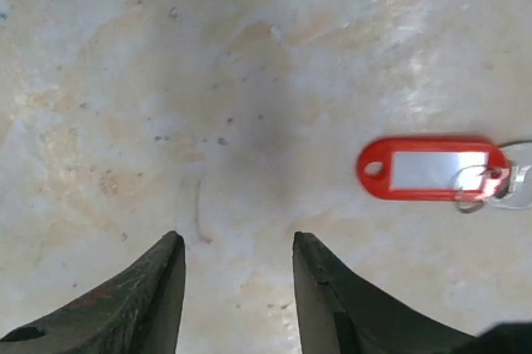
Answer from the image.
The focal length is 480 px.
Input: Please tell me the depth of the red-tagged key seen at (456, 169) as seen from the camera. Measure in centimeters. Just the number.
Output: 16.2
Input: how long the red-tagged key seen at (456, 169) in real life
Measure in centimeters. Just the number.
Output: 5.1
